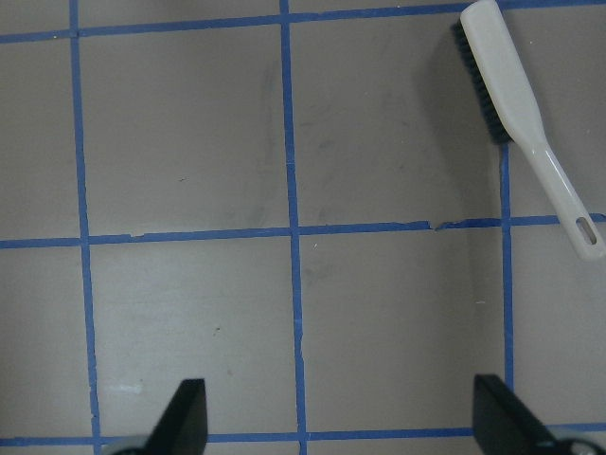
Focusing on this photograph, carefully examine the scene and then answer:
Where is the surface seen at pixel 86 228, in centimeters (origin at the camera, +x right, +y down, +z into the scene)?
(-25.8, 0.5, 50.8)

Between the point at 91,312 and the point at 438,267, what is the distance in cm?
40.7

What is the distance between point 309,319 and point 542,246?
10.88 inches

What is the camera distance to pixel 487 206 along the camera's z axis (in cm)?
49.3

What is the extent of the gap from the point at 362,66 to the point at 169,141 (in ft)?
0.768

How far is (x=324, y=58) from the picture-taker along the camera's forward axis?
0.492 metres

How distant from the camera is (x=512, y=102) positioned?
0.434 m

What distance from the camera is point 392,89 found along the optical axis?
0.491m

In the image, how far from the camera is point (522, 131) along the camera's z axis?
17.05 inches

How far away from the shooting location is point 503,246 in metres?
0.494

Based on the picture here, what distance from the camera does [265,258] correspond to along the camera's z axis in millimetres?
504

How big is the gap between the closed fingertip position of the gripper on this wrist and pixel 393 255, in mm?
351

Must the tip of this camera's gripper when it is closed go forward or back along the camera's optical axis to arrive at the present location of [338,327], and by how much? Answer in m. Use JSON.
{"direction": "forward", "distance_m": 0.344}

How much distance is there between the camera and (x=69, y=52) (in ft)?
1.641

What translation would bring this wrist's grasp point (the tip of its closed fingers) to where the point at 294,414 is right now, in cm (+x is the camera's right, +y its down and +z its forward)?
(-2.7, 16.1, 35.0)

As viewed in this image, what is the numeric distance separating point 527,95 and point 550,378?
31.7 centimetres

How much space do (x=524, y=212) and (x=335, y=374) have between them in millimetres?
282

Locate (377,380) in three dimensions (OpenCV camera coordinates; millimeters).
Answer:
(79, 180, 505)

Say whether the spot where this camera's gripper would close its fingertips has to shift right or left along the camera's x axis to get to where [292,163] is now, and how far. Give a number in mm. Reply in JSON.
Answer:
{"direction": "left", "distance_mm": 30}

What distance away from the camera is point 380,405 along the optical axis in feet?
1.659

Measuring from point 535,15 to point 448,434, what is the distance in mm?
483

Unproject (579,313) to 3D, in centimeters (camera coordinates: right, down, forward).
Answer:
(30.8, 10.1, 49.4)
